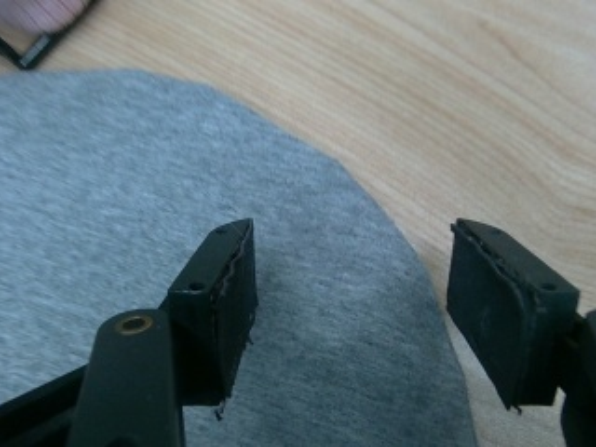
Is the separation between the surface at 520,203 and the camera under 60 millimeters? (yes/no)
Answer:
no
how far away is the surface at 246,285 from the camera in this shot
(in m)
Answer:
roughly 0.086 meters
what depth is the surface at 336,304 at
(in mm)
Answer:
roughly 110 millimeters
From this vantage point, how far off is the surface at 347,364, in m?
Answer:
roughly 0.106 meters
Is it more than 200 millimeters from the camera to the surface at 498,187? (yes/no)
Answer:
no
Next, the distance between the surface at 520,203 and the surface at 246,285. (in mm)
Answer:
roughly 87 millimeters
